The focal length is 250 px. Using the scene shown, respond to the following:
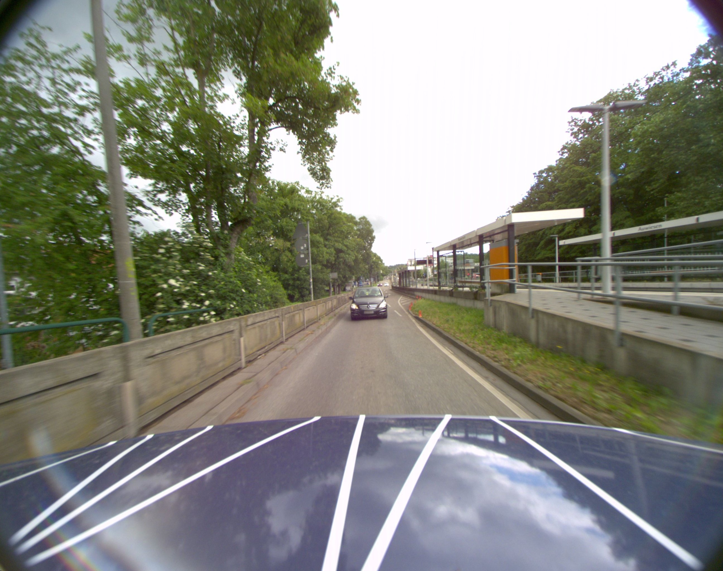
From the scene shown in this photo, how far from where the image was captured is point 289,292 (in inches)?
912

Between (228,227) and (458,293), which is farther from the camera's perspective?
(458,293)

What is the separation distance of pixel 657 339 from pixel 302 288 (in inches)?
890

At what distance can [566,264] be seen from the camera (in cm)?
3825

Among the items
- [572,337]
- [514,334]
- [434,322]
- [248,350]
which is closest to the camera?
[572,337]

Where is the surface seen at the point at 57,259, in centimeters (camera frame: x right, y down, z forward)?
(-847, -80, 705)

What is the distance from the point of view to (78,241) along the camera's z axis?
25.6 feet

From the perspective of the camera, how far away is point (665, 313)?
4451mm

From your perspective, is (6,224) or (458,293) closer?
(6,224)

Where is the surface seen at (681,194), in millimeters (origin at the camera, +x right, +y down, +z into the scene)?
(25286, -7424, 20130)

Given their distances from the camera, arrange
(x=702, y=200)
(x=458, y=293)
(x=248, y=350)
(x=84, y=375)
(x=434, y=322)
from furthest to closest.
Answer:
(x=702, y=200) → (x=458, y=293) → (x=434, y=322) → (x=248, y=350) → (x=84, y=375)

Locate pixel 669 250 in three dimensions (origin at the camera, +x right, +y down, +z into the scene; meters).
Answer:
(29.61, -3.67, 24.50)

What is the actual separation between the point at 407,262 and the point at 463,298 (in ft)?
185

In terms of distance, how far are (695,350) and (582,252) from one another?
1424 inches

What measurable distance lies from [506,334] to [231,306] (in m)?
8.72

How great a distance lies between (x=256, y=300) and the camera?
10.0 metres

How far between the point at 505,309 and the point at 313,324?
6.63m

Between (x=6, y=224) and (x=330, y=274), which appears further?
(x=330, y=274)

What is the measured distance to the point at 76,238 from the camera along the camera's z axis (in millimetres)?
6541

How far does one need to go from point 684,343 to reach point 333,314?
12.7 metres

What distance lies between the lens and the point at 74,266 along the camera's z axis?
7461 millimetres

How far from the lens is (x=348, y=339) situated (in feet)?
27.1

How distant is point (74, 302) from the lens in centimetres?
790
